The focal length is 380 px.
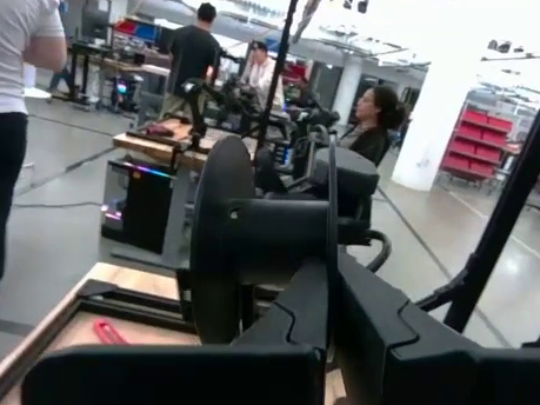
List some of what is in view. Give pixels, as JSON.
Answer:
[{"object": "thin flange", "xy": [333, 241]}]

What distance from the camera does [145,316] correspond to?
0.752 m

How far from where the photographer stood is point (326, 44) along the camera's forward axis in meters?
5.282

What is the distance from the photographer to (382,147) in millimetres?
2243

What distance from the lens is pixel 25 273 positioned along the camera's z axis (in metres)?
2.074

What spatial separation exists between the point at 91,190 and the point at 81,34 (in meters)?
3.009

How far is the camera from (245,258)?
121 millimetres

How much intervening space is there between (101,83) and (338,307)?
5.972 meters

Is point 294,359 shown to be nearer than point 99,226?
Yes

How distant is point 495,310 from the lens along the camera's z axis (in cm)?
286.3

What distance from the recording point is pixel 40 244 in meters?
2.357

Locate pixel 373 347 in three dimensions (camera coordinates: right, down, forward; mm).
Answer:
(18, 25, 64)

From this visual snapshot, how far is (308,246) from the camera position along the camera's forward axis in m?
0.117

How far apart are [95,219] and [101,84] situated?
327.0 centimetres

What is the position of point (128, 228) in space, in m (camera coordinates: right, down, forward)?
(-0.915, 0.173, 2.529)

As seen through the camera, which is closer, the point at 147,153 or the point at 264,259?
the point at 264,259

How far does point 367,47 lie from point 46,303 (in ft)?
15.808

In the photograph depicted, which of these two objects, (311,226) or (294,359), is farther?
(311,226)
